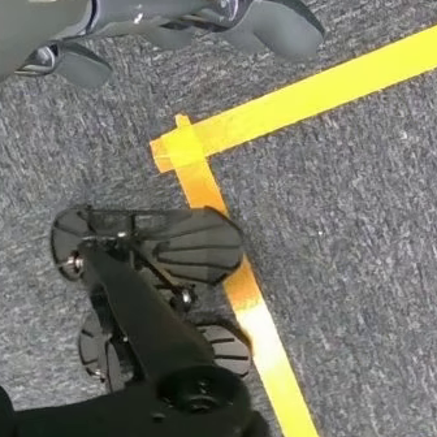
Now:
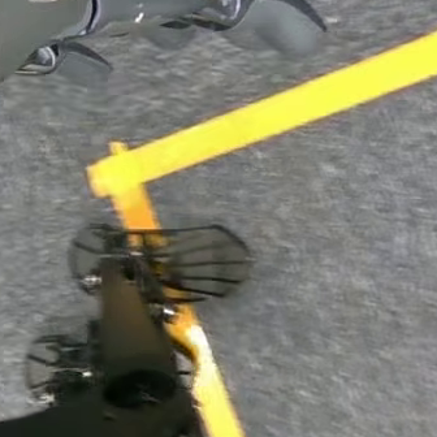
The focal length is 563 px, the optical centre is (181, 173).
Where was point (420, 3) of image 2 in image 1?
out of view
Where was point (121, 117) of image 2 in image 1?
[186, 89]
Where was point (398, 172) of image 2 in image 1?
out of view
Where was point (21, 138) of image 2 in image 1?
[80, 114]
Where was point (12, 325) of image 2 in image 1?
[66, 310]
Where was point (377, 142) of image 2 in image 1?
out of view
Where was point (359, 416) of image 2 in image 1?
out of view
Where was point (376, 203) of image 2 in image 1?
out of view
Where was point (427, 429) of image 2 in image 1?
out of view
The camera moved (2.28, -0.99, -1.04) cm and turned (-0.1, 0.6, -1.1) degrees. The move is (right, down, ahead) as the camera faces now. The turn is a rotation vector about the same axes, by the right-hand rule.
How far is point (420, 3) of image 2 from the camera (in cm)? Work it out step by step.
Match in image 1: out of view, so can't triangulate
Depth by eye ≈ 19.1 cm
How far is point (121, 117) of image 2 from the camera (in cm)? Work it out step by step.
Match in image 1: (186, 89)
Lens distortion: small
Corrected for the turn = (186, 89) rotated by (0.1, -0.6, 1.1) degrees = (182, 88)
Disparity in x = 182 − 121 = 61 px
Pixels from centre = 182 − 181 = 1 px
Depth = (focal length × move right − pixels from centre × move ahead) / disparity = (563 × 2.28 − 1 × (-1.04)) / 61 = (1283.64 − (-1.04)) / 61 = 1284.68 / 61 = 21.1 cm
